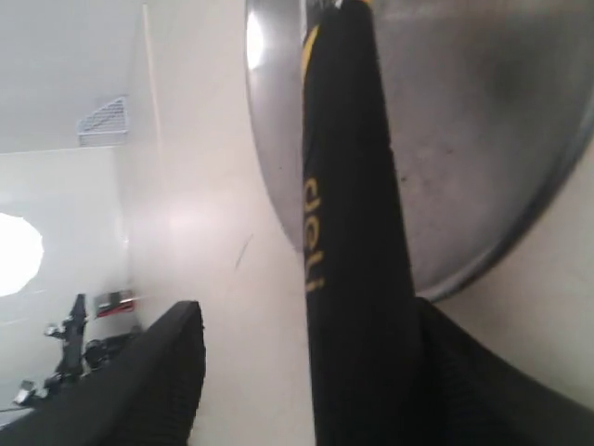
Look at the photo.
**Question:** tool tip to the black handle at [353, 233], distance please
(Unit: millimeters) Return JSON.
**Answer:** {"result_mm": 43}

